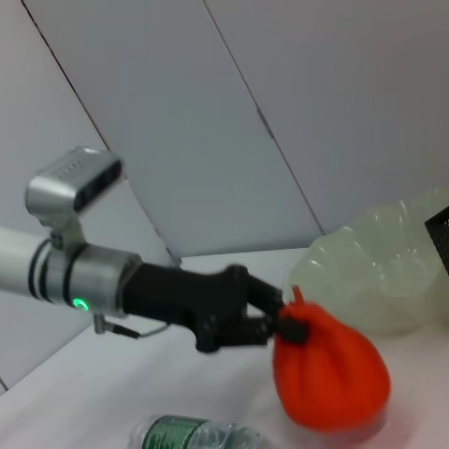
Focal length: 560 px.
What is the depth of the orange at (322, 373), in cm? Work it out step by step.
True span ≈ 8.6 cm
Opposite edges: (275, 340), (378, 413)
Span in the image = √((378 − 275)² + (413 − 340)²) = 126 px
Depth = focal length × true span ÷ span in the image = 560 × 8.6 ÷ 126 = 38.2 cm
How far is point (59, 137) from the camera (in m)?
1.03
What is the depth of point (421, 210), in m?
0.61
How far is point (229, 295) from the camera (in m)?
0.45
